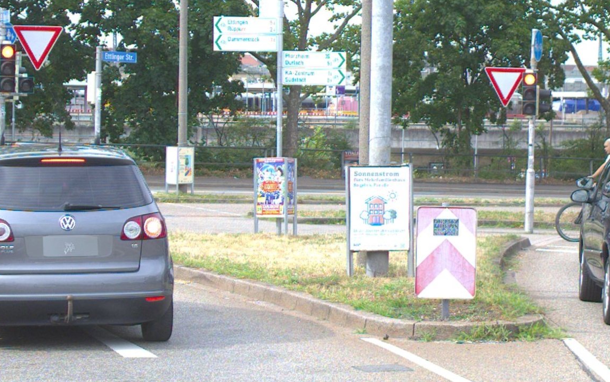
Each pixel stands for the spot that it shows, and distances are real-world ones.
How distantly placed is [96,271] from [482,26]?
45318 millimetres

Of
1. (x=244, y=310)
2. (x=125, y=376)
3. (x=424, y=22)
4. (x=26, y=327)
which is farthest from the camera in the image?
(x=424, y=22)

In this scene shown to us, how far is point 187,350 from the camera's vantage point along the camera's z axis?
562 inches

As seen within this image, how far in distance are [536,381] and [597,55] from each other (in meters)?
50.7

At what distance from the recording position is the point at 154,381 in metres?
12.4

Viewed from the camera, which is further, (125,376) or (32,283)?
(32,283)

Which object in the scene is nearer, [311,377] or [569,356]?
[311,377]

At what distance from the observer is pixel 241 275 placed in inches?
778

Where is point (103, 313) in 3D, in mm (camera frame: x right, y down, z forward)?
(-1505, 913, 13618)

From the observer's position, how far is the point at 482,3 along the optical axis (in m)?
57.8

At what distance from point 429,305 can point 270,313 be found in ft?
7.17

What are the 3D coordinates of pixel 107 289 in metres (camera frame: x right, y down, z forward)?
(-1.48, 0.73, 13.65)

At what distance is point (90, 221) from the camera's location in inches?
539

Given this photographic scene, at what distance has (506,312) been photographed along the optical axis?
15.4 m

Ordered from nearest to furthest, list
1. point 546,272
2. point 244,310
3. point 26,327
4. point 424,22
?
point 26,327, point 244,310, point 546,272, point 424,22

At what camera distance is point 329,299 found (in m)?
17.2

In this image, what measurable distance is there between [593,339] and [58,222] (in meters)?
4.68

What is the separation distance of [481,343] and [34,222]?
373cm

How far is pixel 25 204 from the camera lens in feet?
49.5

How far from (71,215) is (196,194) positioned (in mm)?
29942

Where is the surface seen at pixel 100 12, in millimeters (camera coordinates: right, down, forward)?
(-6096, -5286, 54358)

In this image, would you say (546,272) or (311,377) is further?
(546,272)

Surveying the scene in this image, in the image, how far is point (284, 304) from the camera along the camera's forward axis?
1801cm
